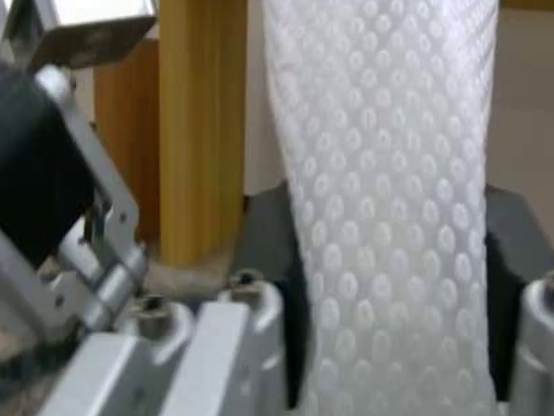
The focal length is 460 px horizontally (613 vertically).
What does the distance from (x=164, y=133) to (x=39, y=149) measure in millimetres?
945

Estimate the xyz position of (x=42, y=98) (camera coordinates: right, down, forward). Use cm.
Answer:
(-6.1, -2.2, 13.0)

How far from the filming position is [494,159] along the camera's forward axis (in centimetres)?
130.9

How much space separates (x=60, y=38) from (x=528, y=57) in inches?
54.40

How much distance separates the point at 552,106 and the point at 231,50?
3.074 feet

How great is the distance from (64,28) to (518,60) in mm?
1376

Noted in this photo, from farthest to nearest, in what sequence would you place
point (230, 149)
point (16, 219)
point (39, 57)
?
point (230, 149) > point (39, 57) > point (16, 219)

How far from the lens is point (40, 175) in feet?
0.43

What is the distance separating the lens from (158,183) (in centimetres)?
119.5

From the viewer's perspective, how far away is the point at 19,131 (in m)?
0.13

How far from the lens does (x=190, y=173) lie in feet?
3.73

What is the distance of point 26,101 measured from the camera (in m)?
0.13

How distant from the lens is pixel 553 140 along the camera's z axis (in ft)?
4.07

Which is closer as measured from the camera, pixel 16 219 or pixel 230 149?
pixel 16 219

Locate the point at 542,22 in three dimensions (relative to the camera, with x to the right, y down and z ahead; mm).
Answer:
(770, -404, 1207)

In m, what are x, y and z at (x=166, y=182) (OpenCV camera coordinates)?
(-0.244, -0.043, 1.080)

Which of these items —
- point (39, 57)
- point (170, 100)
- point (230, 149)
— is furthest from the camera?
point (230, 149)

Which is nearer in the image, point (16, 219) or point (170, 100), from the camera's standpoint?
point (16, 219)

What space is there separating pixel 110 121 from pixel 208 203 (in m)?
0.29

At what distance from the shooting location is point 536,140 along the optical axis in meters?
1.26

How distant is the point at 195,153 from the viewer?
114.5 centimetres

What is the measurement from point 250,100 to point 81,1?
1.39m
